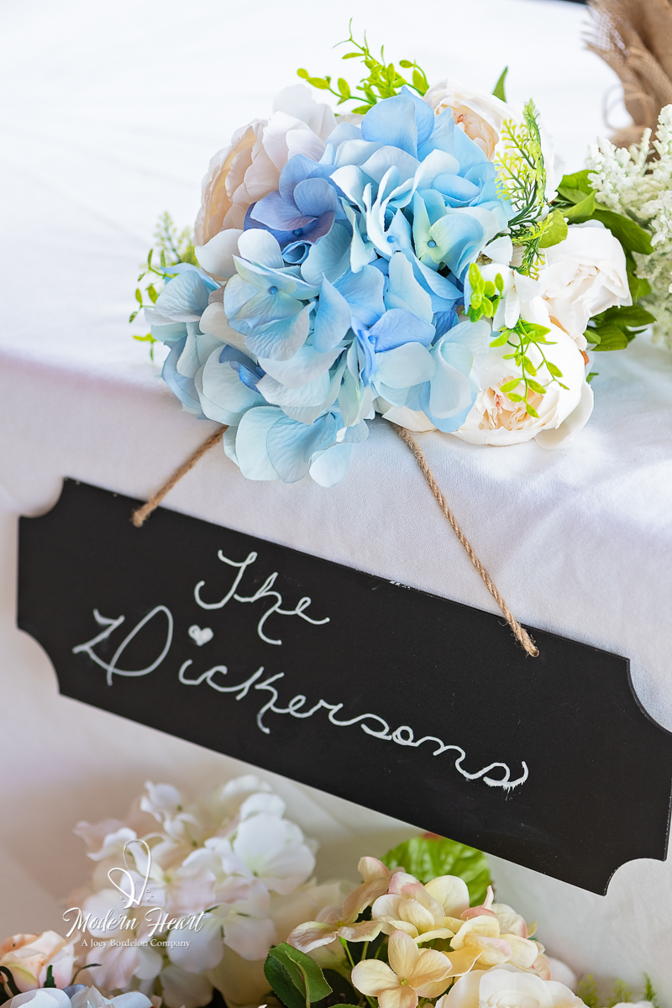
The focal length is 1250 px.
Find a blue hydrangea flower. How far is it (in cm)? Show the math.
Location: (342, 297)
Edge pixels: (227, 452), (463, 131)
Span in pixels = √((463 - 227)² + (452 - 131)²) = 398 px
Physical span ≈ 15.6 cm
Depth = focal length × physical span / span in pixels = 1250 × 15.6 / 398 = 49.0 cm
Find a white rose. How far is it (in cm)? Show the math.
Location: (255, 170)
Edge pixels: (196, 255), (309, 91)
Span in pixels = √((309 - 196)² + (255 - 91)²) = 199 px
Physical span ≈ 8.3 cm
Depth = focal length × physical span / span in pixels = 1250 × 8.3 / 199 = 52.1 cm
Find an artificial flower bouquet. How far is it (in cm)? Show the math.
Location: (401, 275)
Edge pixels: (135, 312), (667, 227)
Span in pixels = √((667 - 135)² + (312 - 227)²) = 539 px
Physical span ≈ 21.6 cm
Depth = focal length × physical span / span in pixels = 1250 × 21.6 / 539 = 50.1 cm
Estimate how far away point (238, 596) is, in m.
0.597
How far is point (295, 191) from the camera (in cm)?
48.4
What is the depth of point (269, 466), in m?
0.526
